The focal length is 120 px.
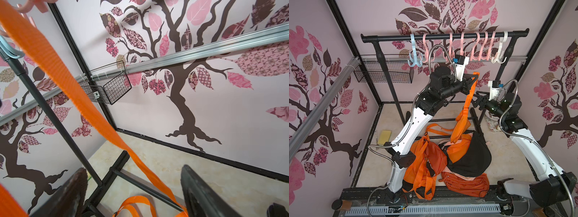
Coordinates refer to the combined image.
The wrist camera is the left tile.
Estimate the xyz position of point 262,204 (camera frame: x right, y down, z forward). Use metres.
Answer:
(0.344, 0.264, 0.403)

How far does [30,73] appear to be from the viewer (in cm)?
56.9

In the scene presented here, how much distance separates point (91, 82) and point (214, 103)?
28.23 inches

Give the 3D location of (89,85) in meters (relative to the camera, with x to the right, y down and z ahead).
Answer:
(-0.370, -0.145, 0.776)

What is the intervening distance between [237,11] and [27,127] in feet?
3.05

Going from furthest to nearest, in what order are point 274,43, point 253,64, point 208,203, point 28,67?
point 28,67 → point 253,64 → point 274,43 → point 208,203

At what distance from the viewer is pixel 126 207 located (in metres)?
0.47

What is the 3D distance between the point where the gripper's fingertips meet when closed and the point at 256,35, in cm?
41.6

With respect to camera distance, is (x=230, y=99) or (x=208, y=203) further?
(x=230, y=99)

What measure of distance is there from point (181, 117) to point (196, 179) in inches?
20.68

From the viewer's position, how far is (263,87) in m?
0.39

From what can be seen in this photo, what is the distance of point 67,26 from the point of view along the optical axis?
668 millimetres

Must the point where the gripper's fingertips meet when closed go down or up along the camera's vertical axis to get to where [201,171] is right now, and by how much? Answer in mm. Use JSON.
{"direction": "down", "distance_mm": 190}

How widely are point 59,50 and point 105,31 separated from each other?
1.128 ft

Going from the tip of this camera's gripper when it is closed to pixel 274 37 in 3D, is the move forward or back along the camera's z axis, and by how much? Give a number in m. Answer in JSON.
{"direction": "forward", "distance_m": 0.203}

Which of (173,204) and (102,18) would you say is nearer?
(173,204)

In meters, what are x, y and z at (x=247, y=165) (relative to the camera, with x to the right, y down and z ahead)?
(0.392, 0.204, 0.512)

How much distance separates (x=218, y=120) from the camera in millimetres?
504

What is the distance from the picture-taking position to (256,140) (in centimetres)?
46.8

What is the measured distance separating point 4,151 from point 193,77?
89.1 centimetres

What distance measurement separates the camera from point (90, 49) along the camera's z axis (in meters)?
0.67

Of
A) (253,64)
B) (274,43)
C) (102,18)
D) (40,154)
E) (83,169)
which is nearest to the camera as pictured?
(83,169)

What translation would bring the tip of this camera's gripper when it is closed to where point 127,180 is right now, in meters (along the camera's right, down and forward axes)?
(-0.073, 0.259, 0.466)

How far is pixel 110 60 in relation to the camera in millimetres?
635

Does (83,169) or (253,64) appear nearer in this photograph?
(83,169)

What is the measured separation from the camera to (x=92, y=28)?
578 mm

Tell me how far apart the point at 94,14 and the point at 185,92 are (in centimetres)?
52.0
